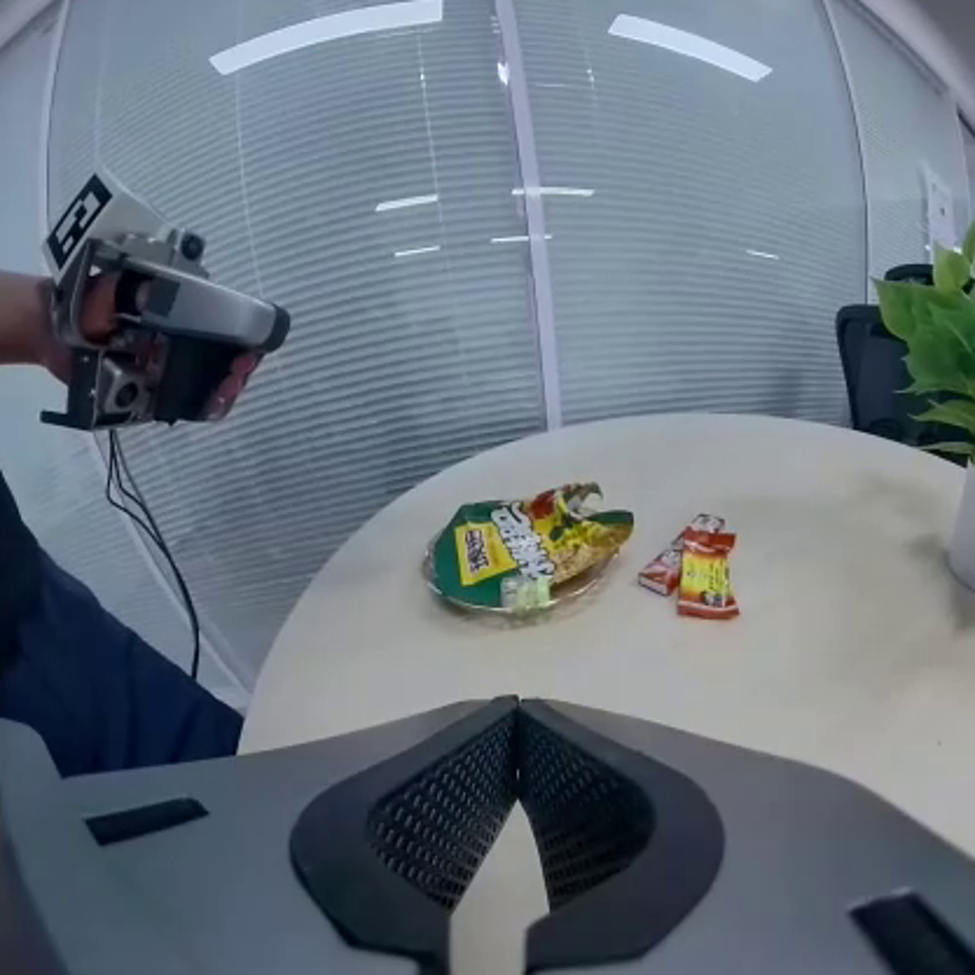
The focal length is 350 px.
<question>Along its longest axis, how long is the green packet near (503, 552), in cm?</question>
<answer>About 16.0 cm.</answer>
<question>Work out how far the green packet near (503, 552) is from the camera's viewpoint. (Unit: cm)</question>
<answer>About 27.8 cm.</answer>
